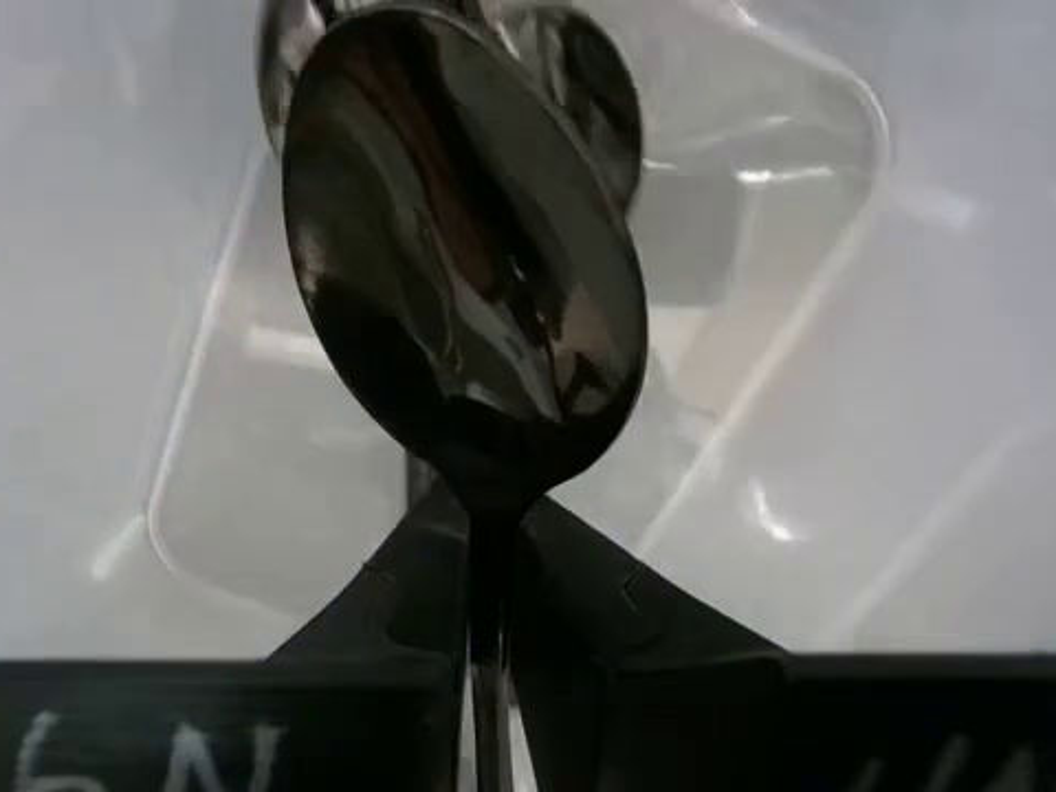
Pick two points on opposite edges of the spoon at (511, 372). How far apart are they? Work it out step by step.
Actual span ~ 3.3 cm
Edge pixels: (379, 421), (646, 324)
Span in pixels = sqrt((646 - 379)**2 + (421 - 324)**2) = 284 px
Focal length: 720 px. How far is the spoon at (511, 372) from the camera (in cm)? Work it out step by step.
Distance from the camera = focal length * actual span / span in pixels = 720 * 3.3 / 284 = 8.4 cm
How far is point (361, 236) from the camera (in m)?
0.081
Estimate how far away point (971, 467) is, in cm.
15.8
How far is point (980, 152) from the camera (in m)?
0.139
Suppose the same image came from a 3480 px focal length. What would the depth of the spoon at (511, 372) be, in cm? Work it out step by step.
Distance from the camera = focal length * actual span / span in pixels = 3480 * 3.3 / 284 = 40.4 cm
